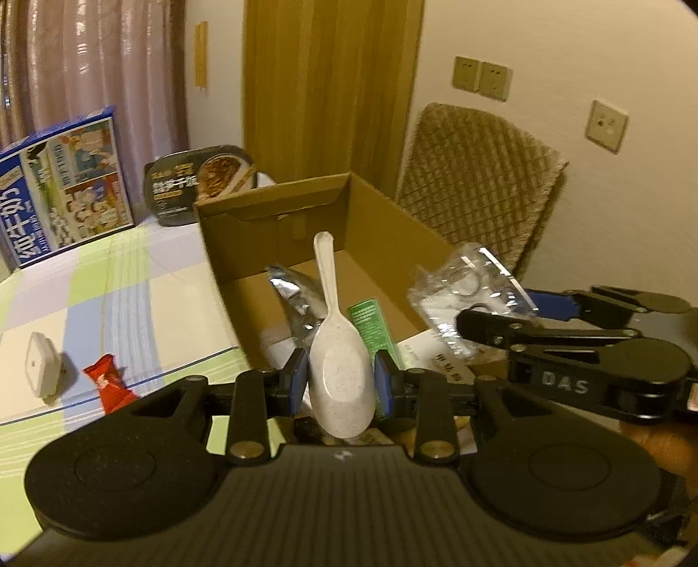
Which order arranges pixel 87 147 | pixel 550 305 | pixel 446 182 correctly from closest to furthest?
pixel 550 305, pixel 87 147, pixel 446 182

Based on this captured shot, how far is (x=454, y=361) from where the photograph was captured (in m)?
0.32

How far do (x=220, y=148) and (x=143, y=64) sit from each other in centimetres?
98.1

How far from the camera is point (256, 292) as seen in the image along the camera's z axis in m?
0.42

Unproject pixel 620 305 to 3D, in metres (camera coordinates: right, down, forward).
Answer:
(0.168, 0.017, 0.144)

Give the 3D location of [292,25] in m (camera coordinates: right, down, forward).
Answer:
(-0.109, -0.544, 0.543)

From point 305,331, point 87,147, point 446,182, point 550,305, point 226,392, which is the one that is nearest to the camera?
point 226,392

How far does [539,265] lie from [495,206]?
0.631 feet

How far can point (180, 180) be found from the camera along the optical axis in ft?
1.63

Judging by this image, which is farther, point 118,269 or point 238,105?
point 238,105

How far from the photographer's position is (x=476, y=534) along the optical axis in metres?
0.04

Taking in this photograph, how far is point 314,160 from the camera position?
0.80 m

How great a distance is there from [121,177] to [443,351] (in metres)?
0.57

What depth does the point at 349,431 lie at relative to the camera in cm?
13.7

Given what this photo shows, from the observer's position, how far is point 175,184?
0.50m

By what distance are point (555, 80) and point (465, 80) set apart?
0.25m

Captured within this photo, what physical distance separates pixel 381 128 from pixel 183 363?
0.81 m

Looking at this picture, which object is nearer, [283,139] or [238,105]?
[238,105]

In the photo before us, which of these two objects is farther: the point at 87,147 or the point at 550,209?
the point at 550,209

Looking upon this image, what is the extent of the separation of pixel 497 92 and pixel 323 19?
17.46 inches

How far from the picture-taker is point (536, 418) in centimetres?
6.3

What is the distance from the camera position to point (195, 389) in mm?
86

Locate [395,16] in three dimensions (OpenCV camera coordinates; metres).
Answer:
(0.140, -0.688, 0.647)
